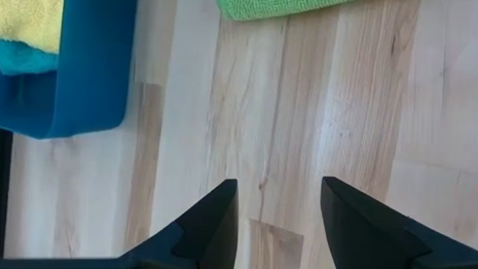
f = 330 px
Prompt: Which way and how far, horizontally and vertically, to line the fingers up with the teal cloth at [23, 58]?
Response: You'd go 23.0 centimeters left and 1.6 centimeters up.

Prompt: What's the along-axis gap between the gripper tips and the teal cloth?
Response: About 23.2 centimeters.

